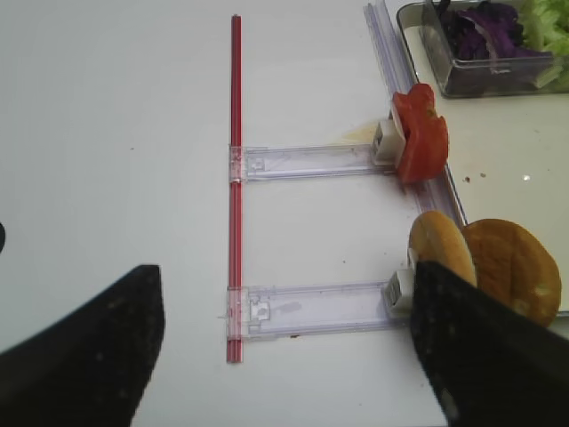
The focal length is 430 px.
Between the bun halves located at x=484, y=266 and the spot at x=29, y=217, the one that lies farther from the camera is the spot at x=29, y=217.
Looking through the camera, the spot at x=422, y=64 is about 47.3 centimeters away.
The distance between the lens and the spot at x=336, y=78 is 46.7 centimeters.
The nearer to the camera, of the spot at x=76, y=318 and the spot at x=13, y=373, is the spot at x=13, y=373.
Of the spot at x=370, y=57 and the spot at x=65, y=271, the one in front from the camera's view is the spot at x=65, y=271.
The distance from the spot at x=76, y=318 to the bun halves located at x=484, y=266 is 26.6 centimeters.
